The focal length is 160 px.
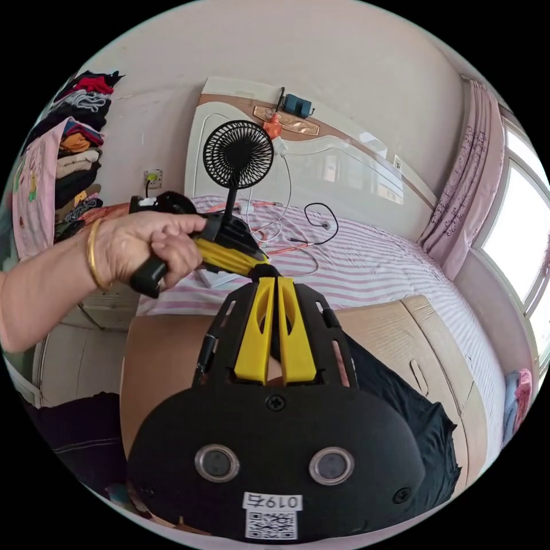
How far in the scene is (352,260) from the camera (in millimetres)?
719

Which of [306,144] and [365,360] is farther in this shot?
[306,144]

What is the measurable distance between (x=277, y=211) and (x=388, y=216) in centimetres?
107.7

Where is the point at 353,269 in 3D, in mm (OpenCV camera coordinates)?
(342, -42, 667)

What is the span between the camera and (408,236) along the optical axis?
1.41 metres

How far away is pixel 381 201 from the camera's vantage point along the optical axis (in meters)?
1.06

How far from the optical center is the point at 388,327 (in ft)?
1.48

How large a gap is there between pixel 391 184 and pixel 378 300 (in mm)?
1083

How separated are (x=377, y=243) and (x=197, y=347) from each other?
47.64 inches

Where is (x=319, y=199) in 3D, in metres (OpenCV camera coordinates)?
(0.273, -0.504, 0.925)

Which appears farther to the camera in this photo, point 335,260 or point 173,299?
point 335,260

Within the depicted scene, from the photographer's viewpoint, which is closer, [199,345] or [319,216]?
[199,345]

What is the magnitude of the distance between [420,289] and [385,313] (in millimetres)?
556

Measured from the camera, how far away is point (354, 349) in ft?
1.16

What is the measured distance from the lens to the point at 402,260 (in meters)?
0.97

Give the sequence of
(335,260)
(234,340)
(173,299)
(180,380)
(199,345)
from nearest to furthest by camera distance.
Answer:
1. (234,340)
2. (180,380)
3. (199,345)
4. (173,299)
5. (335,260)

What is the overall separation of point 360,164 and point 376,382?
1.19 meters

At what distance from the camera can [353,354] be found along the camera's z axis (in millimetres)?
339

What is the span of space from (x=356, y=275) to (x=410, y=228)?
1427mm

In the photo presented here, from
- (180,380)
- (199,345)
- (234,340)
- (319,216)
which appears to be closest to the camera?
(234,340)

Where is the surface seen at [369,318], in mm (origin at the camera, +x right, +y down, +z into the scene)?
(303, 127, 461)

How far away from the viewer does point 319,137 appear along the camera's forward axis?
0.68m

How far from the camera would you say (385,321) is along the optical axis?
47.0cm
